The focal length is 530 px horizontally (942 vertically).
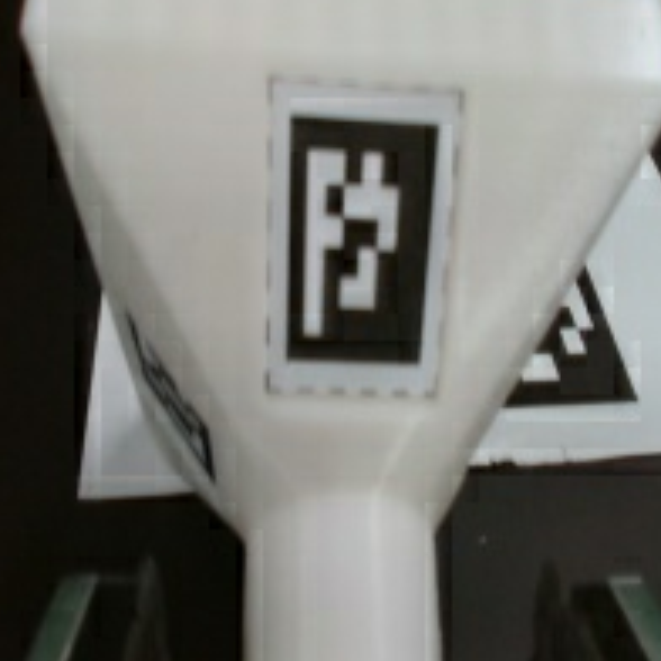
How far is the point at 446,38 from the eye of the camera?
0.07 meters

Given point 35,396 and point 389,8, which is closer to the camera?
point 389,8

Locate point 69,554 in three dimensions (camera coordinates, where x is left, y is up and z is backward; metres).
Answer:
(0.063, -0.030, -0.127)

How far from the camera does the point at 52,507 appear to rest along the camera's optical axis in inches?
5.17

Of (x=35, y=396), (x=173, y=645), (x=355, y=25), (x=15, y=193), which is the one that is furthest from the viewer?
(x=15, y=193)

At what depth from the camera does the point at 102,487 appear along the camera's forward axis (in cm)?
13.5

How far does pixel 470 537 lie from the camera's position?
14.2cm

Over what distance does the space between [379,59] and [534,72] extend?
0.87 inches

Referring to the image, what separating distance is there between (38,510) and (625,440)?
0.537 feet

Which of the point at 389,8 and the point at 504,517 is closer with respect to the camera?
the point at 389,8

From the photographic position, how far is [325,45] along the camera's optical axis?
0.204 ft

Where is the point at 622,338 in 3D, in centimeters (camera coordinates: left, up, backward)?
(-9.8, -0.2, -18.1)

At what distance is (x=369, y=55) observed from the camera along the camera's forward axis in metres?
0.06

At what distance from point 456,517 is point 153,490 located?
3.15 inches

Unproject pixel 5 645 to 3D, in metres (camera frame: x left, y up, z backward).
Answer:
(0.072, -0.039, -0.117)

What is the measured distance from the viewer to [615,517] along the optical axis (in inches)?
5.94

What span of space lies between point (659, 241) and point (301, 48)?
7.63 inches

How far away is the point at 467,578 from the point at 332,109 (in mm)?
97

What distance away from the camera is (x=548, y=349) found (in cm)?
17.4

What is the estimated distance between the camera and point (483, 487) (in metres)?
0.15

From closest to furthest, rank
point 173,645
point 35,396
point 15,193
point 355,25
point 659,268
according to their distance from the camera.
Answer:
point 355,25, point 173,645, point 35,396, point 15,193, point 659,268

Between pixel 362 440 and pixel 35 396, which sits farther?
pixel 35 396
